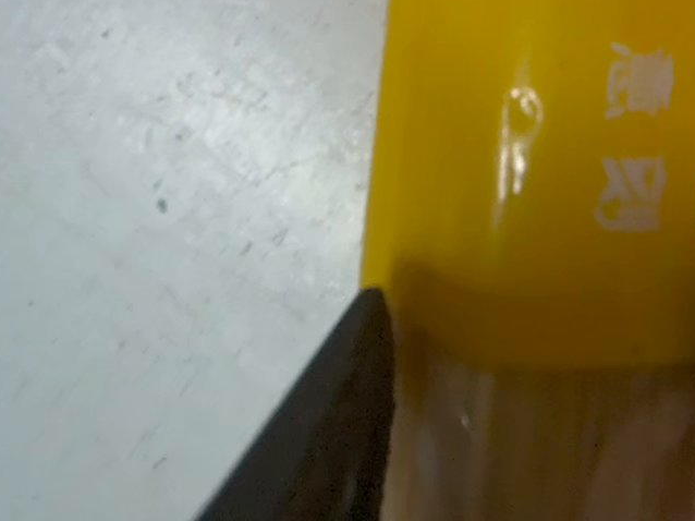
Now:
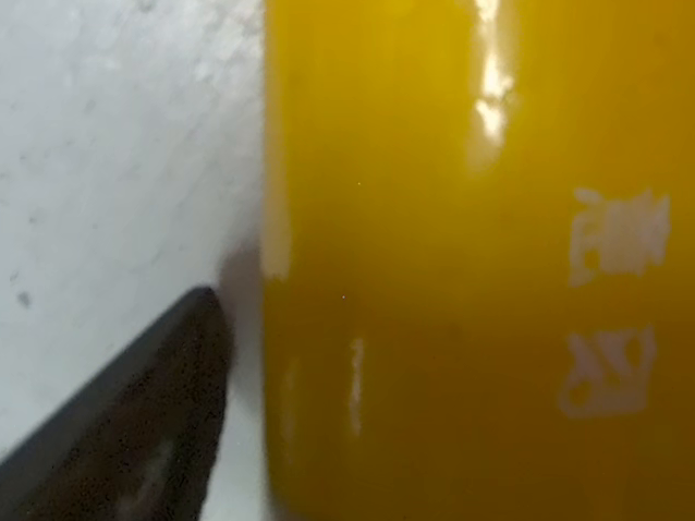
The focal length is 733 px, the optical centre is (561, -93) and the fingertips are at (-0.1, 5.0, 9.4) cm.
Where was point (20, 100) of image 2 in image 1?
[185, 36]
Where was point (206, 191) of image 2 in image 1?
[319, 112]
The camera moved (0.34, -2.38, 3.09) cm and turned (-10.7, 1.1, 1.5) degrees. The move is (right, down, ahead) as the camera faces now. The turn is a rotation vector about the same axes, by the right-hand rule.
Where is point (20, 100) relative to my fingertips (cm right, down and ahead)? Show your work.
Match in image 1: (185, 36)
Lens distortion: small
Corrected for the turn = (185, 36) rotated by (10.7, -1.1, -1.5) degrees = (175, -92)
Shift in y = -92 - 100 = -192 px
Pixels from centre = -92 - (-93) = 1 px
Depth = (focal length * move down - pixels from centre * move ahead) / shift = (733 * (-2.38) - 1 * 3.09) / (-192) = (-1744.54 - 3.09) / (-192) = -1747.63 / (-192) = 9.1 cm
Right of the camera: about -6.7 cm
Down from the camera: about 2.2 cm
Offset = (right, down, depth) - fingertips = (-6.7, 2.2, 9.1) - (-0.1, 5.0, 9.4) = (-6.6, -2.8, -0.3) cm
Would the fingertips close on that exact spot? no
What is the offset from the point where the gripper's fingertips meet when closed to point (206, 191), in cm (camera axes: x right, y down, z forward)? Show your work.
Match in image 1: (319, 112)
Lens distortion: small
Corrected for the turn = (319, 112) rotated by (10.7, -1.1, -1.5) degrees = (315, -23)
Shift in y = -23 - 191 = -214 px
Pixels from centre = -23 - (-93) = 70 px
Depth = (focal length * move down - pixels from centre * move ahead) / shift = (733 * (-2.38) - 70 * 3.09) / (-214) = (-1744.54 - 216.3) / (-214) = -1960.84 / (-214) = 9.2 cm
Right of the camera: about -4.4 cm
Down from the camera: about 3.3 cm
Offset = (right, down, depth) - fingertips = (-4.4, 3.3, 9.2) - (-0.1, 5.0, 9.4) = (-4.3, -1.7, -0.2) cm
Would the fingertips close on that exact spot? maybe
